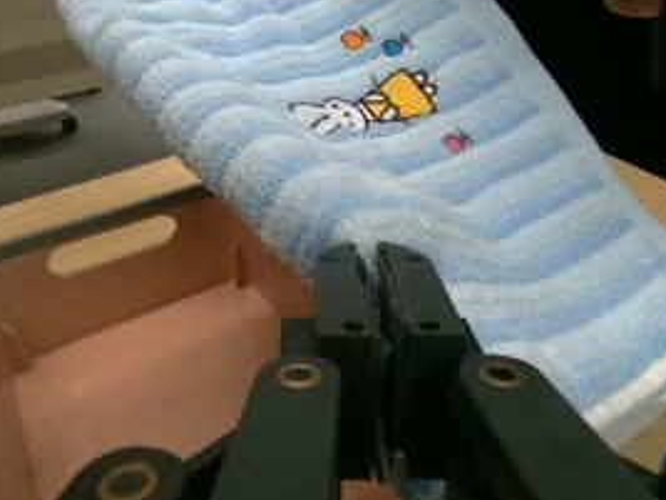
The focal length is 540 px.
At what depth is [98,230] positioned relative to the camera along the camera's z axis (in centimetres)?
33.6

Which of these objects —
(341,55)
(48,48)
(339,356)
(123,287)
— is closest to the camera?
(339,356)

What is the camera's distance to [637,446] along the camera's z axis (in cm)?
31.5

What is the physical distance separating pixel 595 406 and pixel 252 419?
0.099m

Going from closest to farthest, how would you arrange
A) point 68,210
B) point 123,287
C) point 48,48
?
point 123,287 < point 68,210 < point 48,48

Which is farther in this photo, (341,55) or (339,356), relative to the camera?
(341,55)

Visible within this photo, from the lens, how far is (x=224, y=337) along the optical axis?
1.204ft

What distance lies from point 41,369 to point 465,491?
13.52 inches

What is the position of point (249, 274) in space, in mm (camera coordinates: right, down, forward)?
(-62, 19, 400)

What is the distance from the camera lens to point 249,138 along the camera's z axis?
151 mm

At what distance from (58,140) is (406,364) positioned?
1.968 m

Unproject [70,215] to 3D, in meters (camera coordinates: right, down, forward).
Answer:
(-0.240, -0.032, 0.483)

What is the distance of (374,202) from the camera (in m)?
0.141

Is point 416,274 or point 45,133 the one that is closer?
point 416,274

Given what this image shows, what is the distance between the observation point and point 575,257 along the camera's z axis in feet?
0.547

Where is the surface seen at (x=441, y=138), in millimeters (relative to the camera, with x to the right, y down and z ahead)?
(36, -38, 185)

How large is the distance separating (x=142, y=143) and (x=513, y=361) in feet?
6.105

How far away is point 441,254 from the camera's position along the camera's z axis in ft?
0.470

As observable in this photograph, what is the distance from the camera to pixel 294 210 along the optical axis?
13.7 cm

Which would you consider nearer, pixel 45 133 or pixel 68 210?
pixel 68 210

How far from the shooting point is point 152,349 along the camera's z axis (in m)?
0.358

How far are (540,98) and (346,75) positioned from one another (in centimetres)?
6.9

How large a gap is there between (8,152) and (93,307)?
1656mm
